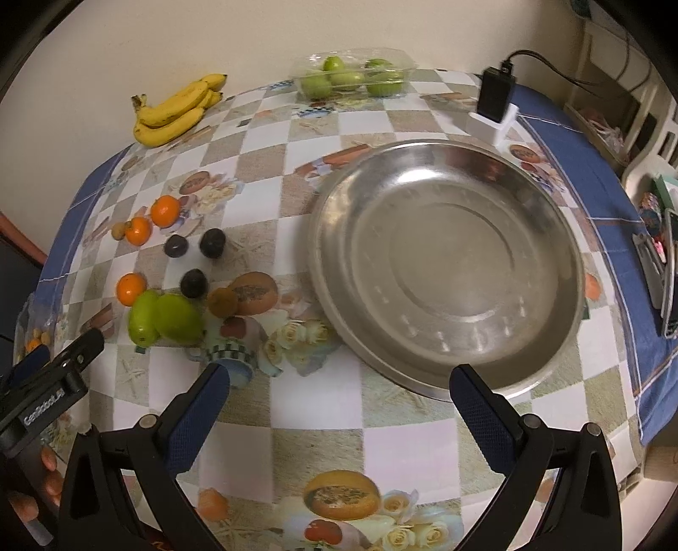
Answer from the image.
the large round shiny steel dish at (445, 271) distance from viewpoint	19.7 cm
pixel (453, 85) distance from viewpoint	32.0 cm
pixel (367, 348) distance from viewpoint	15.1 cm
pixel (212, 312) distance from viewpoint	19.2 cm
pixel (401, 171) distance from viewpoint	22.9 cm
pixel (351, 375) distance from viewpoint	17.7 cm
